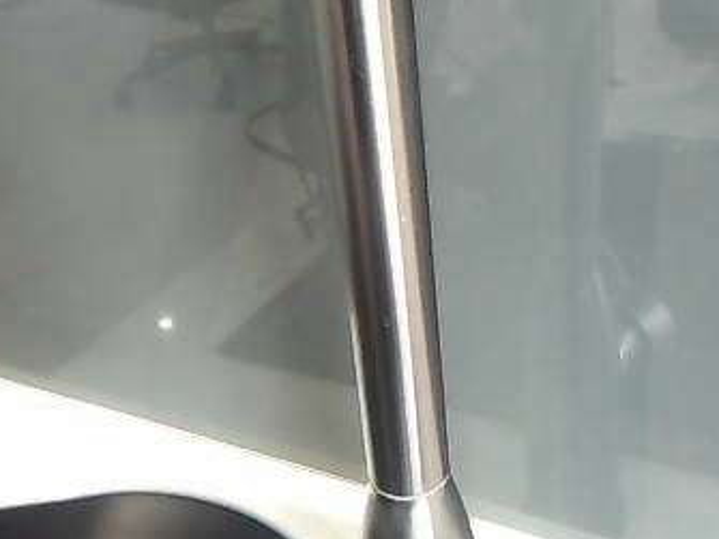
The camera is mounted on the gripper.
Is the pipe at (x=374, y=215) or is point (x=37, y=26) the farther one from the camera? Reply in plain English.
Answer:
Point (x=37, y=26) is deeper.
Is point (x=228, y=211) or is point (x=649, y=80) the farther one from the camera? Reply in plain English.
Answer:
Point (x=228, y=211) is deeper.
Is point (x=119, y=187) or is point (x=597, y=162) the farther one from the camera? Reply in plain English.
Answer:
Point (x=119, y=187) is deeper.
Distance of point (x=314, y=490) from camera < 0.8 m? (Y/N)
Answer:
Y
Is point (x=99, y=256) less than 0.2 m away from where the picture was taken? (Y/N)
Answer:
N
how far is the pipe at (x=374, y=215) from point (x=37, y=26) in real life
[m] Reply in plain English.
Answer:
roughly 0.201 m
